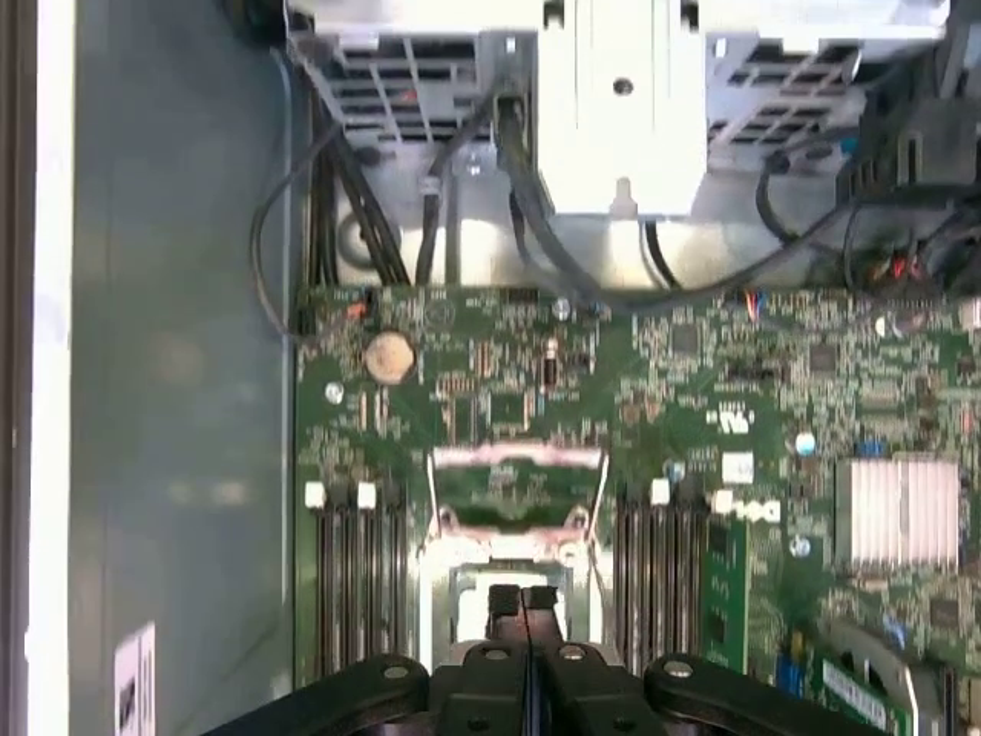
[INFO] the green motherboard at pixel (754, 460) ↔ the silver heatsink at pixel (897, 506) distance: 2.3 inches
[INFO] the silver heatsink at pixel (897, 506) width: 2.0 inches
[INFO] depth of the green motherboard at pixel (754, 460): 10.0 inches
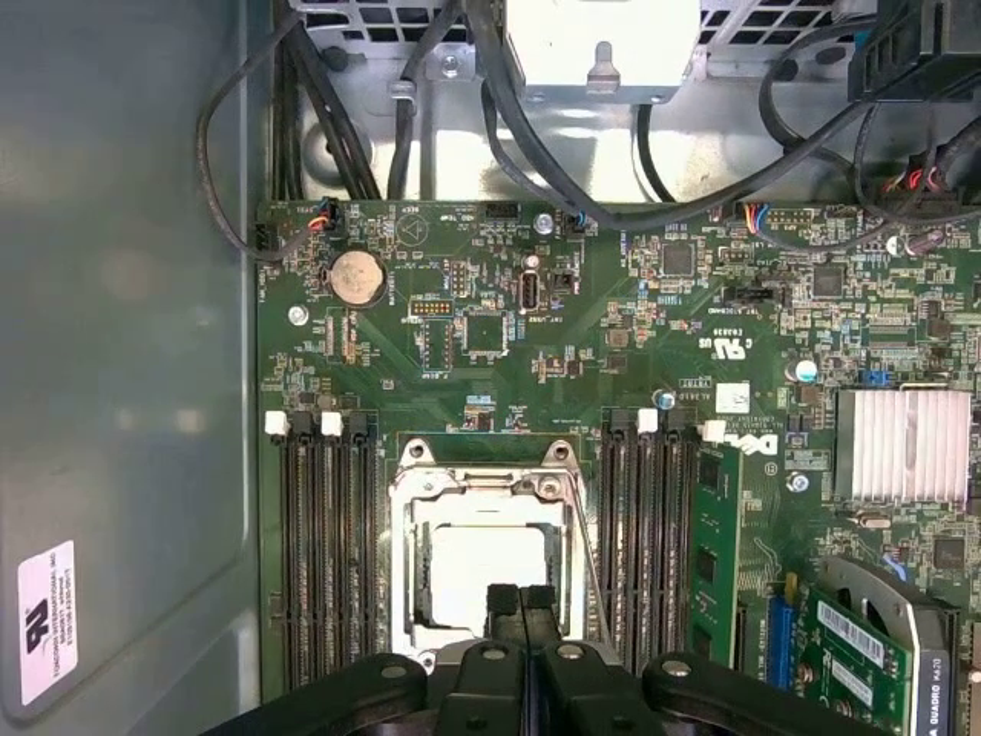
[INFO] the finned heatsink at pixel (905, 440) ↔ the green motherboard at pixel (713, 371) distance: 2.9 inches
[INFO] the finned heatsink at pixel (905, 440) width: 1.9 inches
[INFO] depth of the finned heatsink at pixel (905, 440): 8.9 inches
